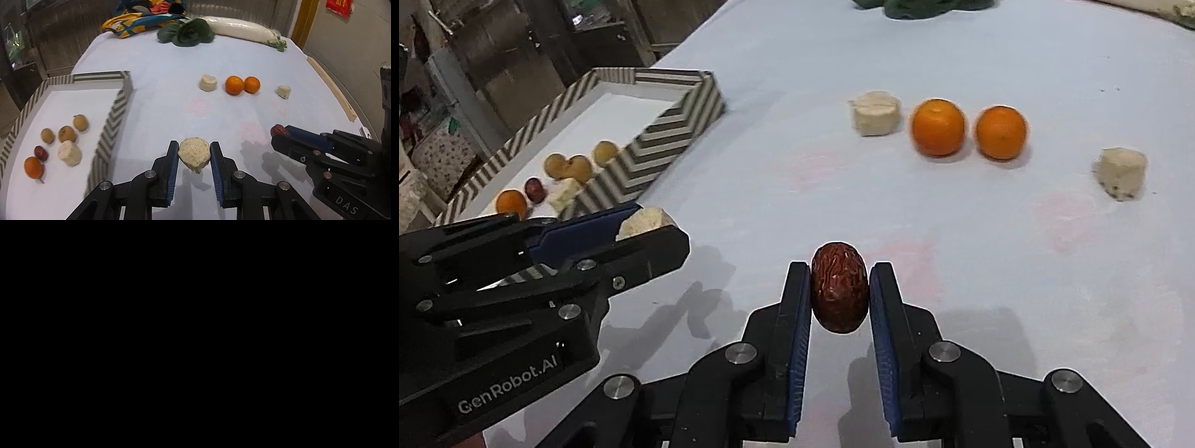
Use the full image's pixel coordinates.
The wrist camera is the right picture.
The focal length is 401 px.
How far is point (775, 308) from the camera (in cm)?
9.7
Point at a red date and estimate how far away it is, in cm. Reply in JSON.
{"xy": [837, 296], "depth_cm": 11.2}
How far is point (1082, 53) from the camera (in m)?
0.28
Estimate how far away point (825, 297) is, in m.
0.11
